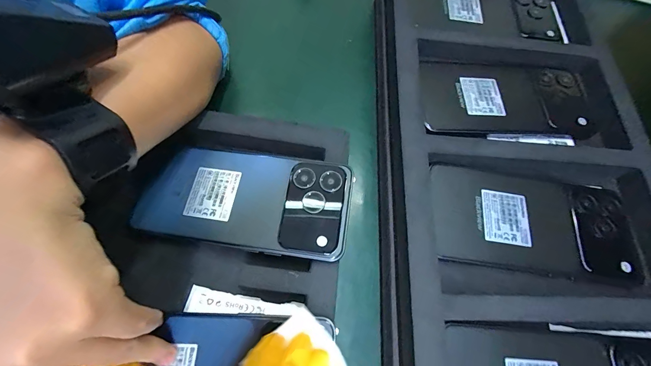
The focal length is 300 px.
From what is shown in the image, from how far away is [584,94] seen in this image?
10.84 inches

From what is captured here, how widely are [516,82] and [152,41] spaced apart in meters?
0.32

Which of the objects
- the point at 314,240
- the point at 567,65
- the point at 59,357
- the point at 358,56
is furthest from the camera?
the point at 358,56

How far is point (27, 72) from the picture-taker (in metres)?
0.12

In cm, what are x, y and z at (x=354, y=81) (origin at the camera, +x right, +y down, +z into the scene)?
(5.1, -17.9, 52.5)

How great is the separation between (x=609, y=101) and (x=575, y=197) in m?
0.11

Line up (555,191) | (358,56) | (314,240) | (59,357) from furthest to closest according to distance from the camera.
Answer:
(358,56)
(555,191)
(314,240)
(59,357)

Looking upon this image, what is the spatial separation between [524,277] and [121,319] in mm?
247

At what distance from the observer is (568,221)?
230 mm

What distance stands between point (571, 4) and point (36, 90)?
465 millimetres

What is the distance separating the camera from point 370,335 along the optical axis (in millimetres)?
233

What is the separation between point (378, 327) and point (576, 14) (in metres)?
0.40

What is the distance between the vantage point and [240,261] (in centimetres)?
21.0

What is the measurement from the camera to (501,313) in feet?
0.61

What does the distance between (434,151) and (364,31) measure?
306 millimetres

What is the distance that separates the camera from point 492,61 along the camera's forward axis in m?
0.29

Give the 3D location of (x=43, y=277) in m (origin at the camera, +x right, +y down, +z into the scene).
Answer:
(-0.108, 0.036, 0.114)

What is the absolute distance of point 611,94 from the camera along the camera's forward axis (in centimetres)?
27.1

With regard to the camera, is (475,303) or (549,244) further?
(549,244)

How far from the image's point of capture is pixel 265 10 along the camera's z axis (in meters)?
0.47

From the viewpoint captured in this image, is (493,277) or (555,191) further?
(555,191)

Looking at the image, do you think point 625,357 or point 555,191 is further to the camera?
point 555,191

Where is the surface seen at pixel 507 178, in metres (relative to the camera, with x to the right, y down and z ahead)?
(0.145, -0.004, 0.237)
